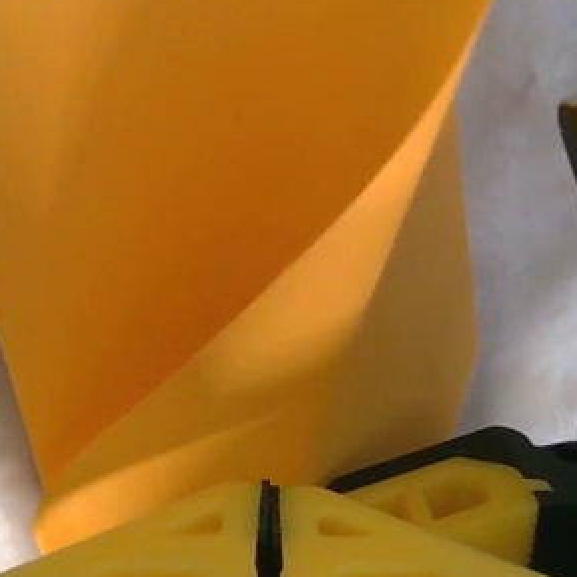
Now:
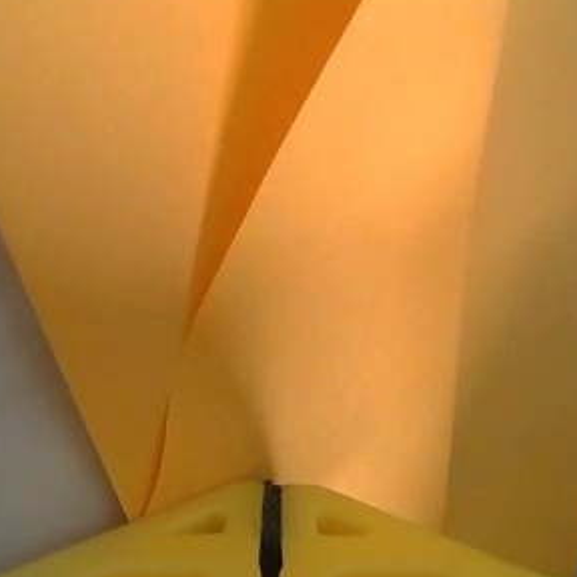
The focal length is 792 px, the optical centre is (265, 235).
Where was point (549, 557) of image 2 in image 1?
out of view
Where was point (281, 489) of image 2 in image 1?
on the gripper
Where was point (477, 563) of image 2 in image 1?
on the gripper
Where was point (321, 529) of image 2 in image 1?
on the gripper
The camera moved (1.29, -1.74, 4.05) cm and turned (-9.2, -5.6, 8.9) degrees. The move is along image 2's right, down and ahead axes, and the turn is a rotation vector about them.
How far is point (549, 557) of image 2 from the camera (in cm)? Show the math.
Match in image 1: out of view, so can't triangulate
Depth by eye ≈ 15.0 cm
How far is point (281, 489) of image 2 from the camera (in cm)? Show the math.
Match in image 1: it moves with the camera, so can't triangulate
Depth by eye ≈ 8.7 cm
